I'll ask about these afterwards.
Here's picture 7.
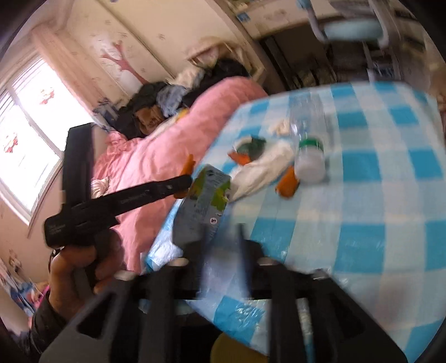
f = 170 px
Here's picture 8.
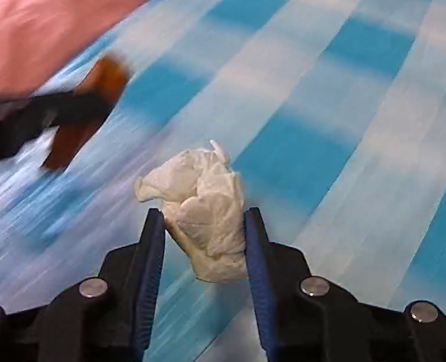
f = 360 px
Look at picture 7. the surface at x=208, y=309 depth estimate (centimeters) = 17
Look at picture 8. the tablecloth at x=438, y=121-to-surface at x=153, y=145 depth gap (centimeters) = 4
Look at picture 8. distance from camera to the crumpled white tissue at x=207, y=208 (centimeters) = 13
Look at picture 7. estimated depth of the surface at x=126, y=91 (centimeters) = 134
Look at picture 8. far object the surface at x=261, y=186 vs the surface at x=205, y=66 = surface at x=205, y=66
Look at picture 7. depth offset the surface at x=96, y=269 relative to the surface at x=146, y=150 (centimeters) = -55
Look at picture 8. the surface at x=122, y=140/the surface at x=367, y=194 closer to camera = surface at x=367, y=194
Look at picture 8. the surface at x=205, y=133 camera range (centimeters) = 22
